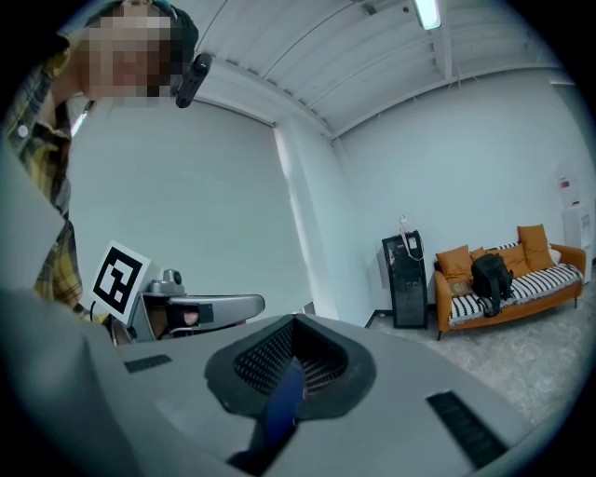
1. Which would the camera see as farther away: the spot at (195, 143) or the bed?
I'd need a view that shows the bed, and this one doesn't.
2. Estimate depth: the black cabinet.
1.18 m
